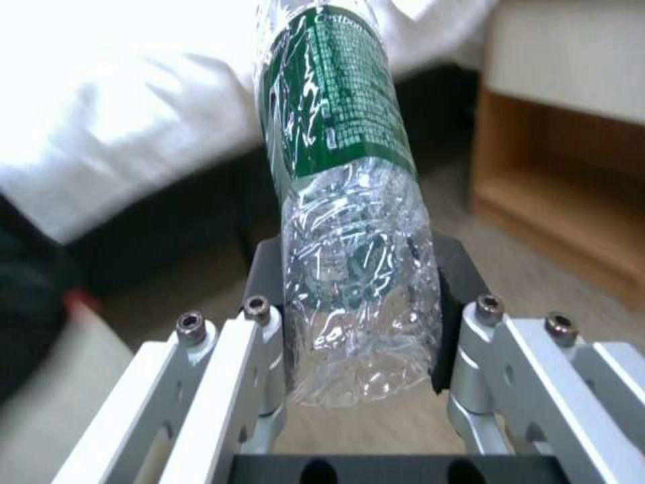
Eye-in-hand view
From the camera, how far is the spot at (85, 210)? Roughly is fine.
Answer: Its depth is about 491 mm.
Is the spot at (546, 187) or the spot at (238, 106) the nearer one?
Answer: the spot at (238, 106)
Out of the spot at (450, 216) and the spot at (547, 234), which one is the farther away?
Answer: The farther one is the spot at (450, 216).
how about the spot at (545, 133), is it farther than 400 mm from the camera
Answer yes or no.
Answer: yes
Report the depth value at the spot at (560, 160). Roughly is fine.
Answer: 936 mm or so.
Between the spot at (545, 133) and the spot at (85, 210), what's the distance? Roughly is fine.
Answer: Roughly 1122 mm in a straight line.
